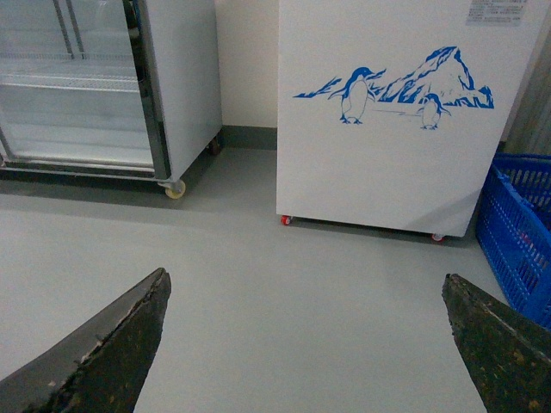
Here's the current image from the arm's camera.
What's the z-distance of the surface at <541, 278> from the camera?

24.9 in

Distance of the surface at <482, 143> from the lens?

28.9 in

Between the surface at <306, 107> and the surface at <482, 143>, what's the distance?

15.3 in

